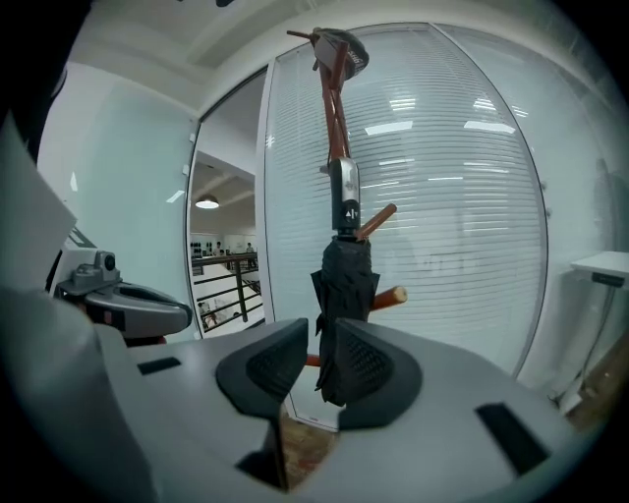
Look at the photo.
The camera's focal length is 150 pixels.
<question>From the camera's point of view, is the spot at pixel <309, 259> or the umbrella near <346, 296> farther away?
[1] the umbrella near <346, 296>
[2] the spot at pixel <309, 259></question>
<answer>2</answer>
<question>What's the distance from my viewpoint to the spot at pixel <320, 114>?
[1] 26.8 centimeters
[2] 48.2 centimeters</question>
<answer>2</answer>
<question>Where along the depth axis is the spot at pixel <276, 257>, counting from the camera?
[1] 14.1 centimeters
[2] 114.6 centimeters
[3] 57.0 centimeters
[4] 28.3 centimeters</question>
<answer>3</answer>
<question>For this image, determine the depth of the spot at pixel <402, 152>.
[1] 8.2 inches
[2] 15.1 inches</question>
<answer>2</answer>
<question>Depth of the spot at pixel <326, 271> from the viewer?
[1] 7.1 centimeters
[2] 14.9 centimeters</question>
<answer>2</answer>
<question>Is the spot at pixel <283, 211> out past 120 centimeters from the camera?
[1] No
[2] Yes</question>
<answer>1</answer>
